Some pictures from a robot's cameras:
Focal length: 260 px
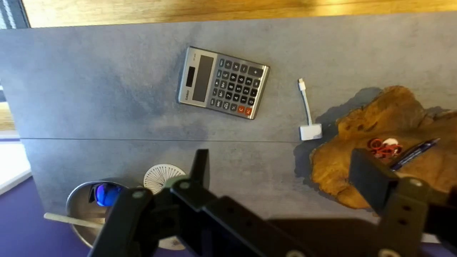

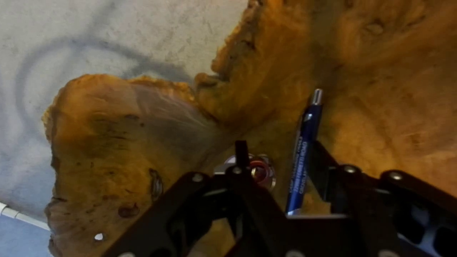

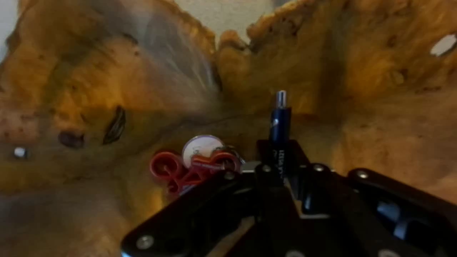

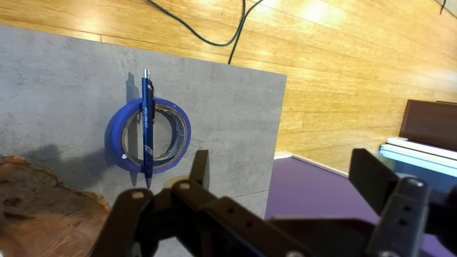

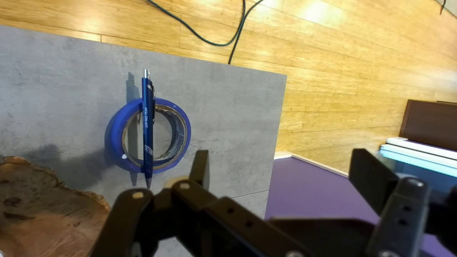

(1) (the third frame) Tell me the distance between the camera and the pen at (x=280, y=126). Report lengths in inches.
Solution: around 6.1 inches
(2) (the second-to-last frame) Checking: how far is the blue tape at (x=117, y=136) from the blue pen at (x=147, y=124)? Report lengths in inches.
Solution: around 1.4 inches
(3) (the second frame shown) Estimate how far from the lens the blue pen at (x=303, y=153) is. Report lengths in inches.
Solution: around 6.9 inches
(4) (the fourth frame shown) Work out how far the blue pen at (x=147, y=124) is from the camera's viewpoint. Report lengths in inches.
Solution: around 12.1 inches
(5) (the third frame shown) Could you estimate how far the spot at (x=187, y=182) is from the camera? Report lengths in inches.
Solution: around 6.9 inches
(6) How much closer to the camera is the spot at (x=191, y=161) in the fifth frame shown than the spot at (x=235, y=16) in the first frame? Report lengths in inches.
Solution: 33.5 inches
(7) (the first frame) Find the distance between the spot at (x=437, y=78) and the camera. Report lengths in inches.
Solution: around 17.2 inches
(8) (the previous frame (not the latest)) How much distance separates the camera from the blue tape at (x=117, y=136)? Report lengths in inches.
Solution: around 11.9 inches
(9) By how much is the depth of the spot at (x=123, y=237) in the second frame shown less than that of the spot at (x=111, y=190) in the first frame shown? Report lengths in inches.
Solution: 19.5 inches
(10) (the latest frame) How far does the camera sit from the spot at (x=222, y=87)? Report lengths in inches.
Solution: around 15.4 inches
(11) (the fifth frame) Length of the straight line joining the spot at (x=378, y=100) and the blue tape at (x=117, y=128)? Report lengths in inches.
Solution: around 100.4 inches
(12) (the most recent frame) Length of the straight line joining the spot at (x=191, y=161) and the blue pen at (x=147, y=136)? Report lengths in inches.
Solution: around 3.8 inches
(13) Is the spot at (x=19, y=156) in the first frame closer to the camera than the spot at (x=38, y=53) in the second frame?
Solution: no
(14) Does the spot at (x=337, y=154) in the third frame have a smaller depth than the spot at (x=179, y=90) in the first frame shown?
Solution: yes
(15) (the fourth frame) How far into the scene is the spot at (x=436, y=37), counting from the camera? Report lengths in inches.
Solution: around 110.1 inches
